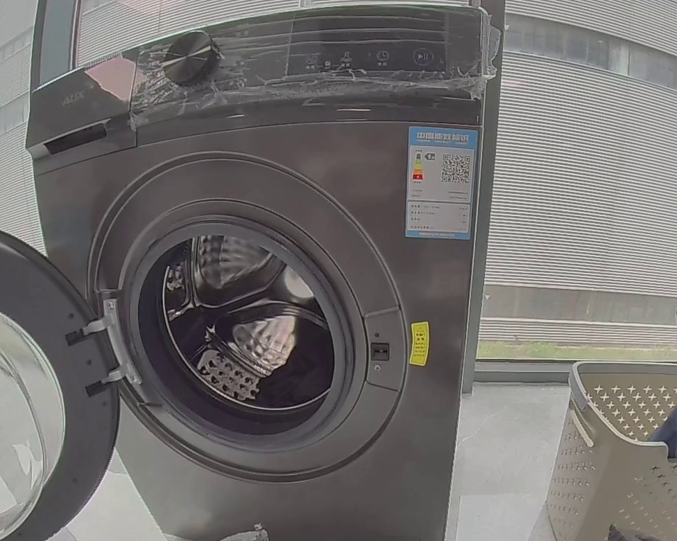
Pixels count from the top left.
What is the distance between the camera and the point at column 400, row 386?
Options: 0.221 metres | 0.417 metres
-> 0.417 metres
how far is it the point at column 534, row 235 to the point at column 664, row 57
Options: 0.777 metres | 1.147 metres
-> 0.777 metres
What's the straight distance from the point at column 333, row 235 over to the point at column 400, row 386?
Options: 0.135 metres | 0.194 metres
-> 0.194 metres
Tell which is farther away: the point at column 128, row 395 or the point at column 333, row 235.
Options: the point at column 333, row 235 | the point at column 128, row 395
-> the point at column 128, row 395
Find the depth of the point at column 664, row 57.
Options: 3.088 metres | 0.814 metres | 1.586 metres
-> 0.814 metres
distance from camera to the point at column 218, row 471?
Options: 0.274 metres | 0.077 metres | 0.146 metres | 0.516 metres
-> 0.516 metres
How far is the point at column 315, row 397 from the point at column 218, row 471?
Options: 0.114 metres | 0.200 metres
-> 0.200 metres
